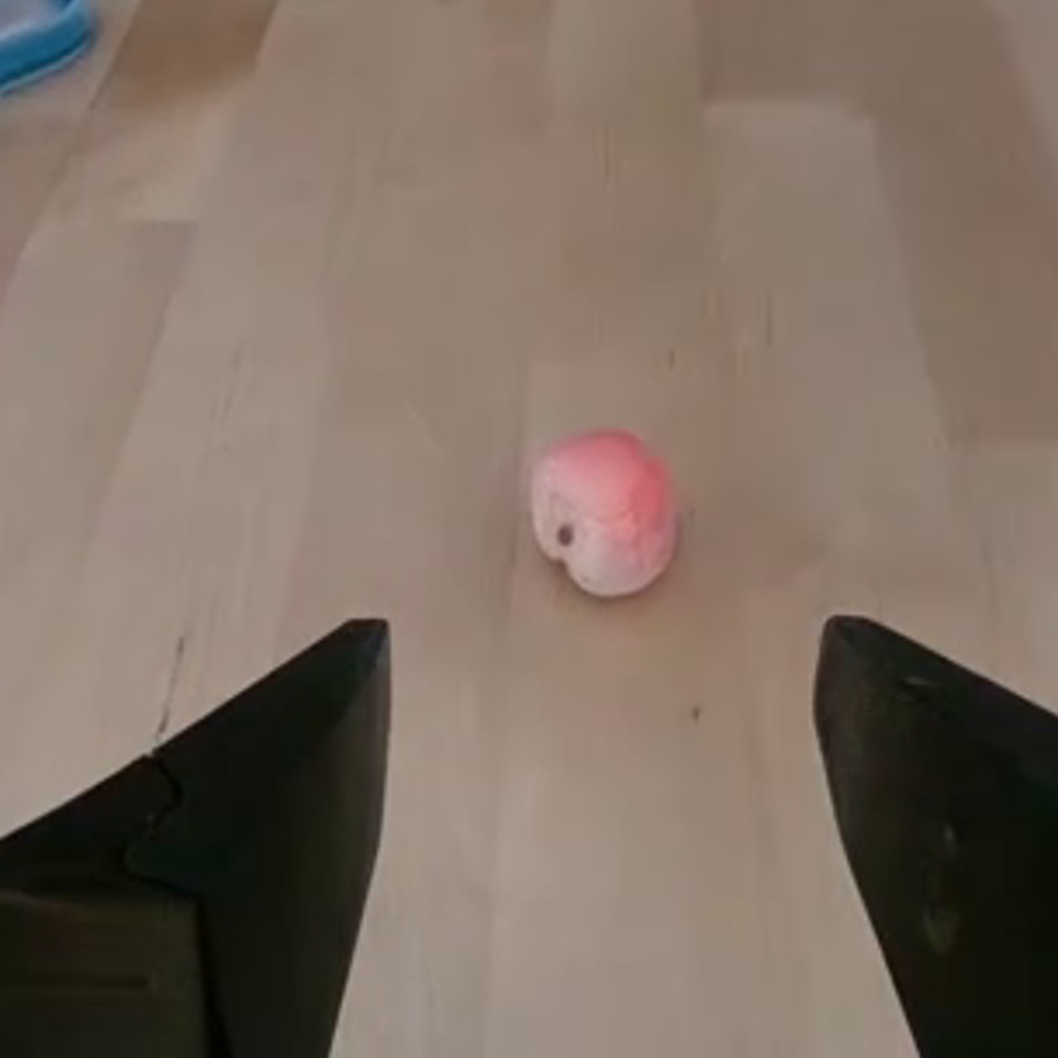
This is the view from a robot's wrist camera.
<question>For my lab report, what is the width of the small pink-red toy fruit located at (603, 499)?</question>
<answer>2.8 cm</answer>
